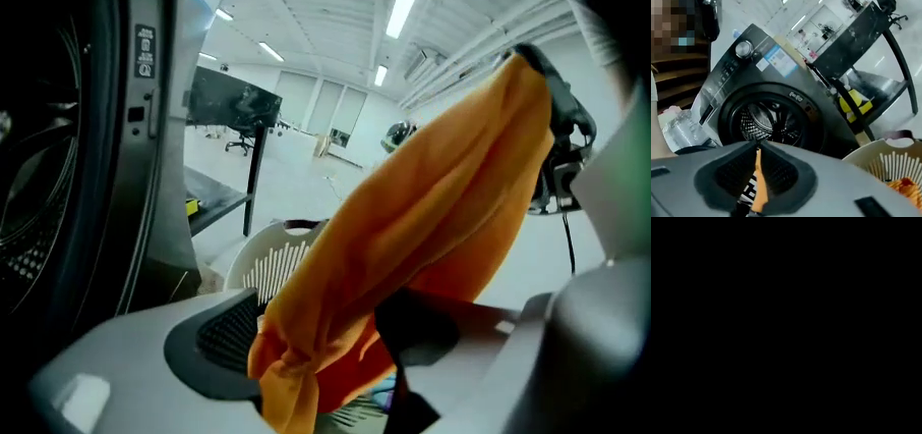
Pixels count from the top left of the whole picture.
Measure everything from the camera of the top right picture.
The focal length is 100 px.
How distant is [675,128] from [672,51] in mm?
1227

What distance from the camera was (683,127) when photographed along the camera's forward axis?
0.607 meters

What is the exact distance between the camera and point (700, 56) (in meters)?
1.177

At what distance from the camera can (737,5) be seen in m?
1.312

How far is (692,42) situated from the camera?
901 millimetres

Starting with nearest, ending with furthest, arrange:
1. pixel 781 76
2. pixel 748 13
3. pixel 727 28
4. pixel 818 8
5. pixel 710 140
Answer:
pixel 781 76, pixel 710 140, pixel 727 28, pixel 748 13, pixel 818 8

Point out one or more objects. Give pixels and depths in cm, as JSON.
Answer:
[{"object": "dark front-loading washing machine", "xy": [765, 114], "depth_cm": 87.9}]

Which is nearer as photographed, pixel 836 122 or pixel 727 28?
pixel 836 122

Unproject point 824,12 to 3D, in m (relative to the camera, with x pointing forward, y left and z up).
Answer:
(3.699, -2.228, 4.601)

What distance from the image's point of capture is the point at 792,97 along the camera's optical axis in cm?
37.0

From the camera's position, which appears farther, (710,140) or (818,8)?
(818,8)

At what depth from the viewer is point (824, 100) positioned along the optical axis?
0.373 meters

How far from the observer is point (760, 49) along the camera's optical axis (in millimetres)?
304

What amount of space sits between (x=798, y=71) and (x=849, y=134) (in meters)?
0.357

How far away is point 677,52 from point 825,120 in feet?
6.575

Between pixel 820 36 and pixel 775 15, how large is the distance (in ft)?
8.411

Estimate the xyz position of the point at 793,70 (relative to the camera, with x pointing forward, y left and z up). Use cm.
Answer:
(33.1, -2.6, 12.7)

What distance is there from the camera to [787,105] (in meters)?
0.383
